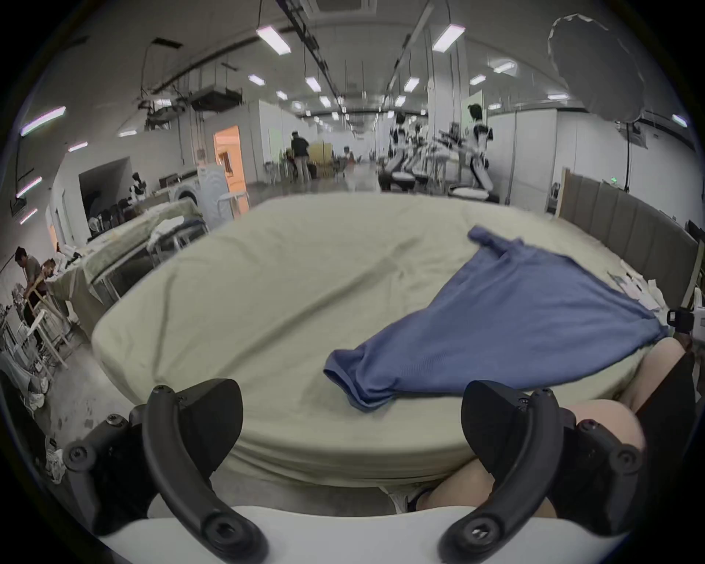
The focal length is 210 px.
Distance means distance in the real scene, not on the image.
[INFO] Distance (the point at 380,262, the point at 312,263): 12.8 cm
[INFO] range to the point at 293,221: 65.9 cm
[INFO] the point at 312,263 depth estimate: 38.9 cm
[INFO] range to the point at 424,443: 12.9 cm
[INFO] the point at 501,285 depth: 29.2 cm
